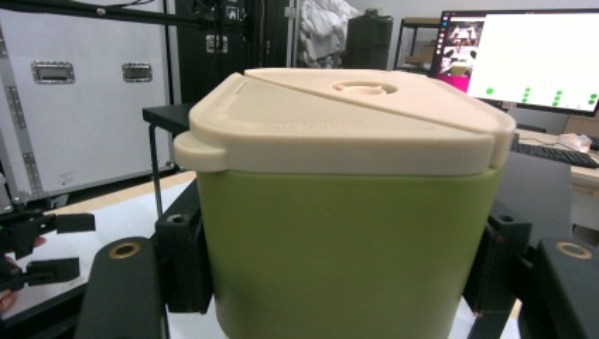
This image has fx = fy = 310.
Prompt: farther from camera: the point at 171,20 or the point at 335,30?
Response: point at 335,30

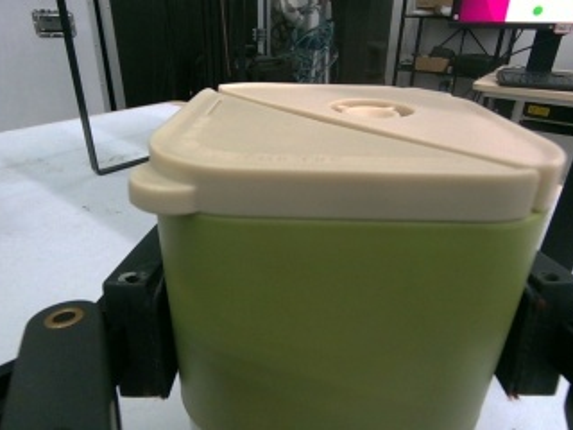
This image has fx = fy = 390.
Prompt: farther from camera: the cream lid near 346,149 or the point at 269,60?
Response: point at 269,60

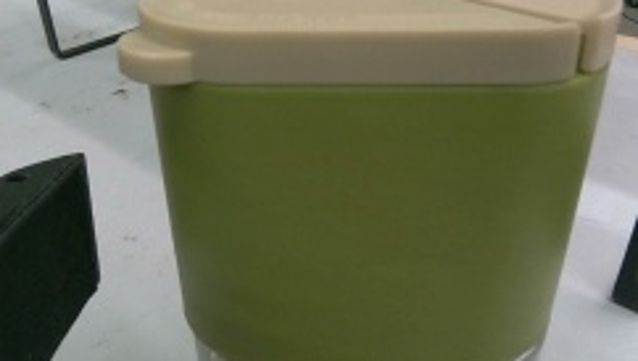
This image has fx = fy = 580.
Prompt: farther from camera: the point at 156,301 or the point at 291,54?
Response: point at 156,301

